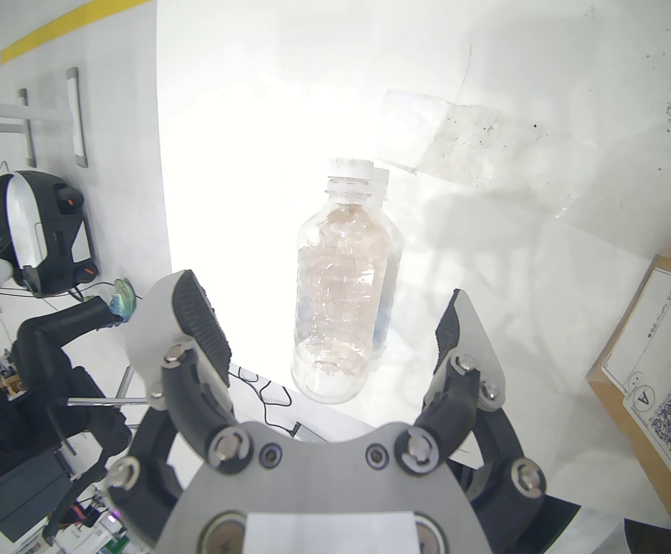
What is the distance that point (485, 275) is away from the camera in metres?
0.179

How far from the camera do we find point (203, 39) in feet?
0.668

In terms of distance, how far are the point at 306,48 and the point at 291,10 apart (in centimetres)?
3.0

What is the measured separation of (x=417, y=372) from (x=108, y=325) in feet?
6.005

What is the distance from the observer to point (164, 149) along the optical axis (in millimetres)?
257

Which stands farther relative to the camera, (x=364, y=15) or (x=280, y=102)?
(x=280, y=102)

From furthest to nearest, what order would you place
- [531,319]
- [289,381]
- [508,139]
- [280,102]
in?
[289,381]
[280,102]
[531,319]
[508,139]

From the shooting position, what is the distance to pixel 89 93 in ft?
3.635

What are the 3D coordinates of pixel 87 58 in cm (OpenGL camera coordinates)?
(-115.4, 106.0, -104.9)

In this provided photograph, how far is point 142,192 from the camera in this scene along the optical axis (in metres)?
1.148

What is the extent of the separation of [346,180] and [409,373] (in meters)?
0.176

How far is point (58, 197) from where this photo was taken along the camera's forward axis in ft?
4.207

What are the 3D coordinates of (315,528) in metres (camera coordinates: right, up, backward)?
(-0.002, -0.045, -0.043)

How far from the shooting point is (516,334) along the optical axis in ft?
0.599

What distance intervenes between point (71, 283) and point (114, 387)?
979 millimetres

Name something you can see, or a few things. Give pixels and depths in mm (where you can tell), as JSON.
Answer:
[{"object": "clear bottle", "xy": [337, 246]}, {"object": "white table", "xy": [262, 105], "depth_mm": 203}]

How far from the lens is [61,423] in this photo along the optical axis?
980 millimetres

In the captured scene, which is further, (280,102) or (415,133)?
(280,102)
